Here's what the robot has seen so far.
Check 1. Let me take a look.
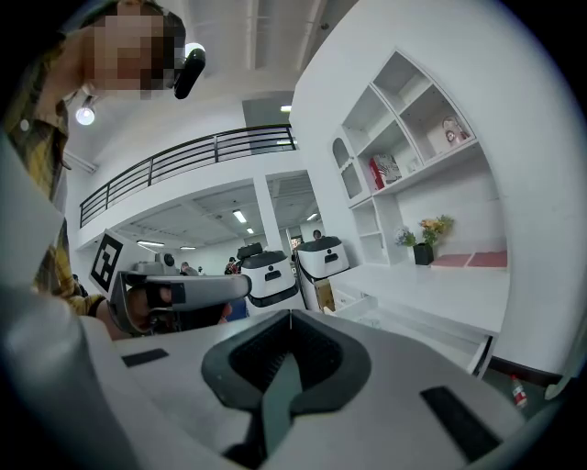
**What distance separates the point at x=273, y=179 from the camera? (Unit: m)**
Around 2.50 meters

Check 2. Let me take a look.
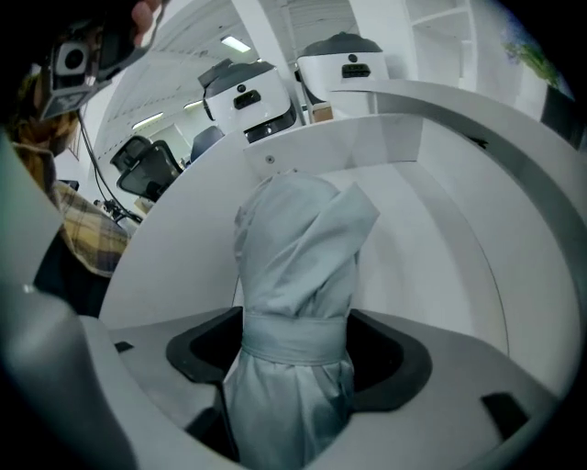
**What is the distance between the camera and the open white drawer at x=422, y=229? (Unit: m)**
Around 0.11 meters

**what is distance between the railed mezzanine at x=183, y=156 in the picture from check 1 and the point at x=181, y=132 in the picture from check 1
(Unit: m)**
Around 0.90 meters

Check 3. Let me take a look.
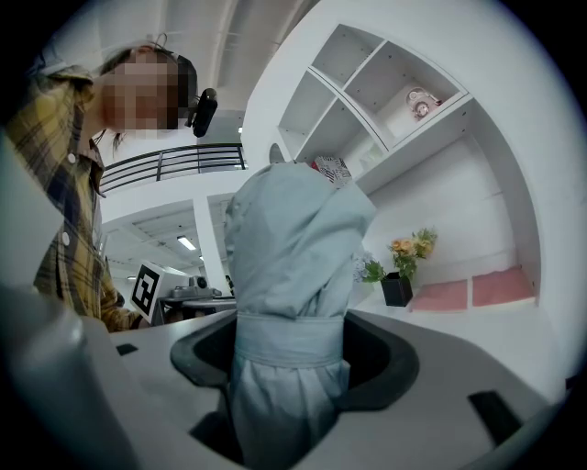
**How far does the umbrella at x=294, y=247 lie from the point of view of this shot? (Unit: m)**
Around 0.08 meters

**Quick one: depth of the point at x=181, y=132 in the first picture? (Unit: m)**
Around 2.28 meters

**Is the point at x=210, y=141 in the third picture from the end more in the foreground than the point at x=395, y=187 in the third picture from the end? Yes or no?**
No

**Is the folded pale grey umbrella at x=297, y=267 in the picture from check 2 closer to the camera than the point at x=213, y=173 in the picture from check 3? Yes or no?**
Yes

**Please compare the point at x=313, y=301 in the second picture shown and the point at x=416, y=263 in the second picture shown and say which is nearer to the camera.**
The point at x=313, y=301 in the second picture shown

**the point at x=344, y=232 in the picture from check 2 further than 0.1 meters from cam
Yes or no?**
No

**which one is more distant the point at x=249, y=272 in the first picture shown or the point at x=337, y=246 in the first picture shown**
The point at x=337, y=246 in the first picture shown

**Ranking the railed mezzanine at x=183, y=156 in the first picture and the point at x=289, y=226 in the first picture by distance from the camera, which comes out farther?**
The point at x=289, y=226 in the first picture

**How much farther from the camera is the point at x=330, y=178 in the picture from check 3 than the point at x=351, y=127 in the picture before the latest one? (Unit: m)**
0.48 meters

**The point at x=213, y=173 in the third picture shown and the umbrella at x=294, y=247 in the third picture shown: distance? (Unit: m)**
Around 2.48 meters

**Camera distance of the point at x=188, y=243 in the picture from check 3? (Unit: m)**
Around 2.91 meters

